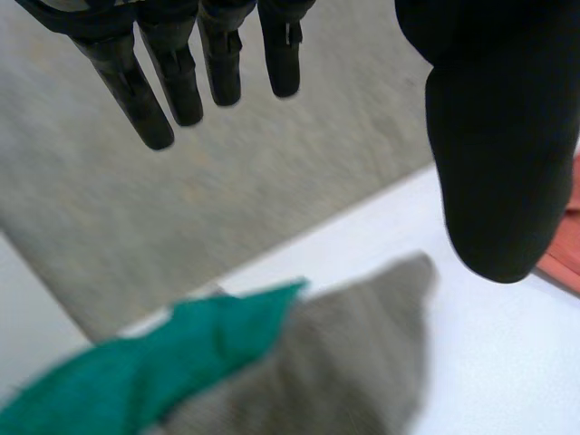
Depth-wise, of the spot at pixel (236, 194) and the spot at pixel (44, 422), the nearer is the spot at pixel (44, 422).
Seen from the camera, of the spot at pixel (399, 36) and the spot at pixel (13, 306) the further one is the spot at pixel (399, 36).
The spot at pixel (488, 382) lies at roughly 26.8 cm from the camera.
The z-distance from the camera to the spot at pixel (391, 120) is 60.6 cm.
Straight-line distance, the spot at pixel (236, 194) to the spot at pixel (391, 120): 29.2 cm.
The range from the camera to the spot at pixel (149, 205) is 54.3 cm.
